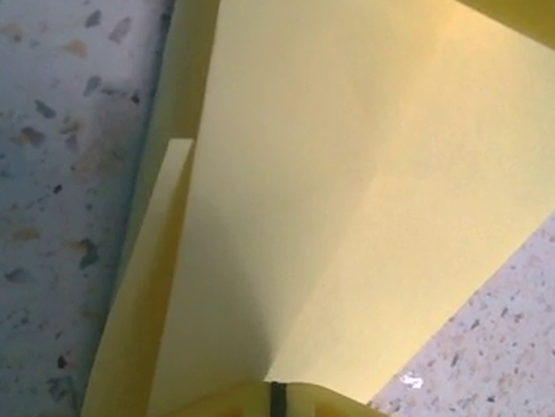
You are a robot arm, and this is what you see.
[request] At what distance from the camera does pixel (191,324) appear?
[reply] Relative to the camera, pixel (191,324) sits at a depth of 87 mm.
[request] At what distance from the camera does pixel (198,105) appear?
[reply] Relative to the camera, pixel (198,105) sits at a depth of 78 mm.
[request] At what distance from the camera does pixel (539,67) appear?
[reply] Relative to the camera, pixel (539,67) sits at a depth of 118 mm.
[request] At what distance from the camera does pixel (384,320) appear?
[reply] Relative to the camera, pixel (384,320) sits at a depth of 112 mm.
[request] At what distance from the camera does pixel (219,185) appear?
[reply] Relative to the camera, pixel (219,185) sits at a depth of 83 mm.
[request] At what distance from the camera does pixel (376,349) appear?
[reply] Relative to the camera, pixel (376,349) sits at a depth of 113 mm.
